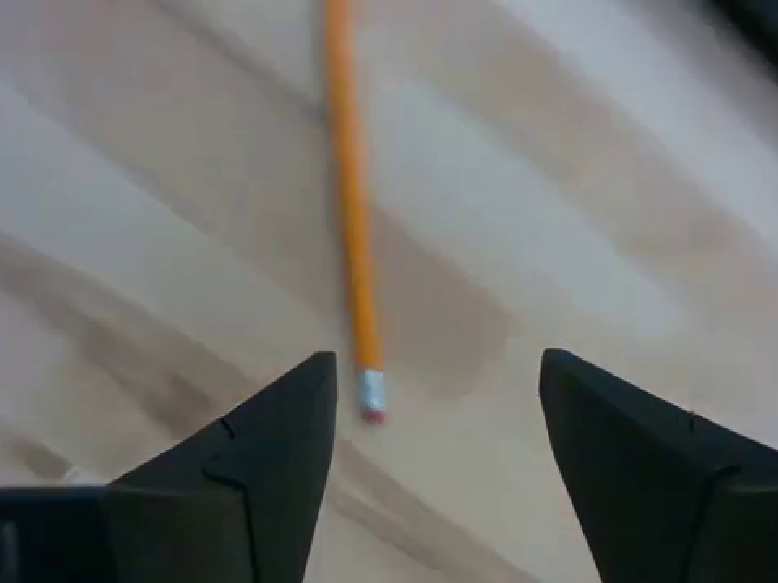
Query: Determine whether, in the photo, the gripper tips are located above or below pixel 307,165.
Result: below
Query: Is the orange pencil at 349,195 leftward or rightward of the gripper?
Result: left
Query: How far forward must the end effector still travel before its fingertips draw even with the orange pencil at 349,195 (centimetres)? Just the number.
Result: 9.4
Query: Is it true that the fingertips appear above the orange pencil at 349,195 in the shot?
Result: no
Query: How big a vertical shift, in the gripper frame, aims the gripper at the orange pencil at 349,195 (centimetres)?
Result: 2.2 up
